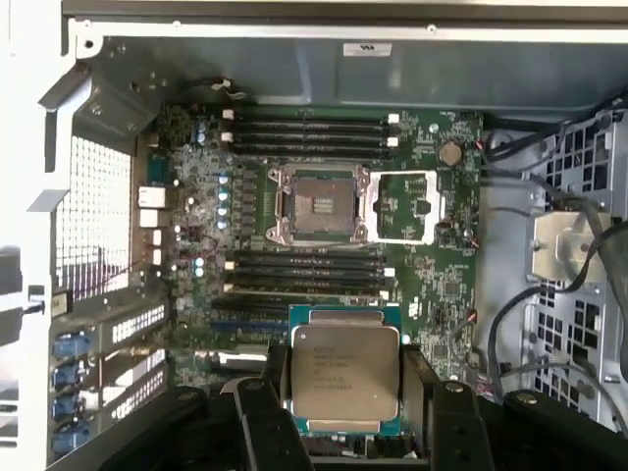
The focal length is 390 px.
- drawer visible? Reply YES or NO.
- NO.
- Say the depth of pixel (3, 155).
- 39.3 cm.
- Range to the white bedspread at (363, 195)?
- Not in view.
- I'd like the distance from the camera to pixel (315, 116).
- 35.5 cm.
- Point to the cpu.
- (344, 370)
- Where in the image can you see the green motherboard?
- (443, 286)
